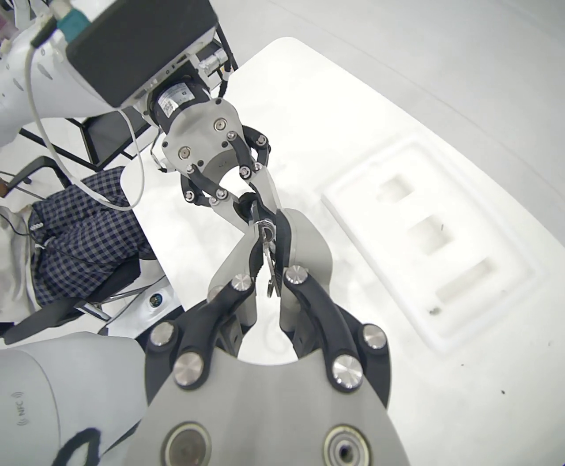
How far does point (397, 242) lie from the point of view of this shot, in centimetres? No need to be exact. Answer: 34 cm
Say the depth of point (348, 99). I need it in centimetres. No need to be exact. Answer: 45 cm
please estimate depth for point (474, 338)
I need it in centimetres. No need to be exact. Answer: 30 cm
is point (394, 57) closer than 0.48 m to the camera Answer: No
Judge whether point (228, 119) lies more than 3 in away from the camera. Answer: Yes
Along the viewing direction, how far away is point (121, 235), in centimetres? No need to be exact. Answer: 59 cm
